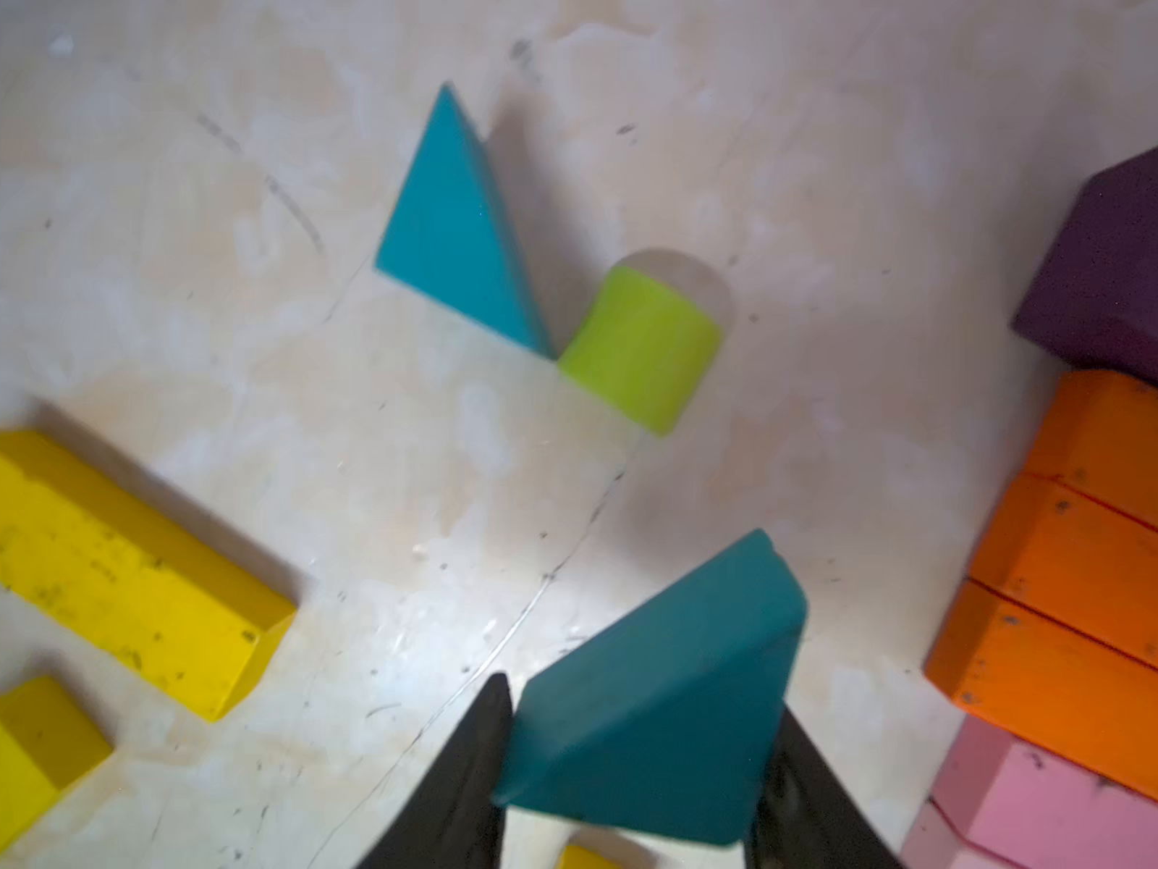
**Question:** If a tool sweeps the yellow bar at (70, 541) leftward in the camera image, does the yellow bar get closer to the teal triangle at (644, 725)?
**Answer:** no

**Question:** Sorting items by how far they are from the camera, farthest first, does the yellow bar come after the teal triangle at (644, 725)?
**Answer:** no

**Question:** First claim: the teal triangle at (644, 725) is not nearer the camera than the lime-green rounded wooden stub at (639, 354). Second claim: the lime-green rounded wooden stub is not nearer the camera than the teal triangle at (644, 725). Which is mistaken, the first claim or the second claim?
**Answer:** the first claim

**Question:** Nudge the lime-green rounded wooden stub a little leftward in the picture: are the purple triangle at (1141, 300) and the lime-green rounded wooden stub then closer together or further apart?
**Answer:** further apart

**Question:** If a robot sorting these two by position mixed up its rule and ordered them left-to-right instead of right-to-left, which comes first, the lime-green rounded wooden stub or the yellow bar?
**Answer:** the yellow bar

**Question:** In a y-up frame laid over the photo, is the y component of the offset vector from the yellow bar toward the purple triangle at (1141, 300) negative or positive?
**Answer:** positive

